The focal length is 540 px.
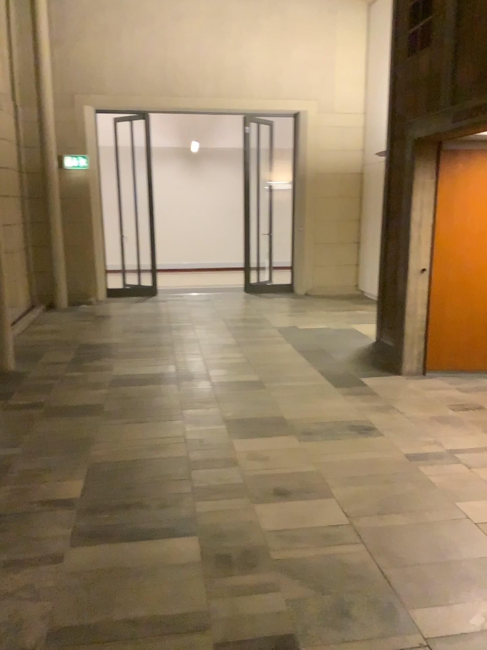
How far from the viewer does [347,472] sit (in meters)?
3.20

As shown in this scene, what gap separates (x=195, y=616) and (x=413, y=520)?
4.00 ft

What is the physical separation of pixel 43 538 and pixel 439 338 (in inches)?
147

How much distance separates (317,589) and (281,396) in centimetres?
235

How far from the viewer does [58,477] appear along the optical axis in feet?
10.2

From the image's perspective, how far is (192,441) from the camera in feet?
11.8

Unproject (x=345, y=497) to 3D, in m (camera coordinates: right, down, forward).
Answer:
(0.55, 0.97, 2.91)

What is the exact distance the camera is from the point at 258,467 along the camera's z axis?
3262mm

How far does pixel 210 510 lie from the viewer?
2783mm

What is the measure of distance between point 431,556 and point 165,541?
47.6 inches

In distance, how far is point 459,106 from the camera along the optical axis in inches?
160

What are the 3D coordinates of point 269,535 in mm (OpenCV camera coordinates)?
(125, 1032, 2566)

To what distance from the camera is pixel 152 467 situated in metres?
3.24

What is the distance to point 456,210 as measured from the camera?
4.67m

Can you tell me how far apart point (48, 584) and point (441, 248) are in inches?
158

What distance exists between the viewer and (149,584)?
2.23m

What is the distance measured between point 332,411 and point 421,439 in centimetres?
73

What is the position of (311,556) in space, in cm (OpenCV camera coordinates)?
(31, 106, 242)
